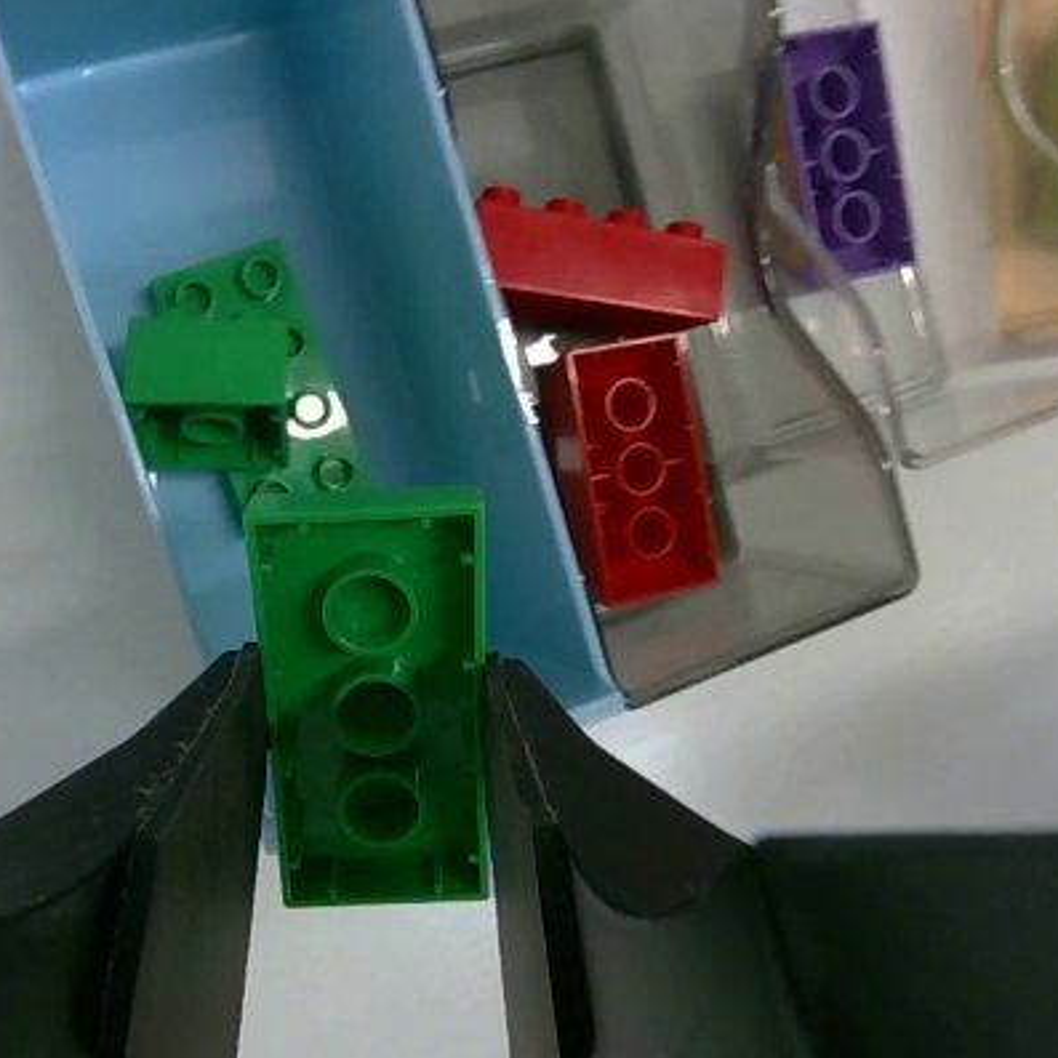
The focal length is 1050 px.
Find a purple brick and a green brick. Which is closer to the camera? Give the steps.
Purple brick: pixel (846, 145), depth ≈ 27.0 cm
Green brick: pixel (371, 699), depth ≈ 15.0 cm
Comparison: 15.0 < 27.0
Closer: green brick
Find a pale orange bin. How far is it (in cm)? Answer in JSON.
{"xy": [1051, 275], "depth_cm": 31.7}
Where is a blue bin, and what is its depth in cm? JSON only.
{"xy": [97, 65], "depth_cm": 23.7}
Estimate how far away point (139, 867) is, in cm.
7.9
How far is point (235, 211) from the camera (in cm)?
24.9
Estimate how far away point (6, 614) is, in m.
0.243
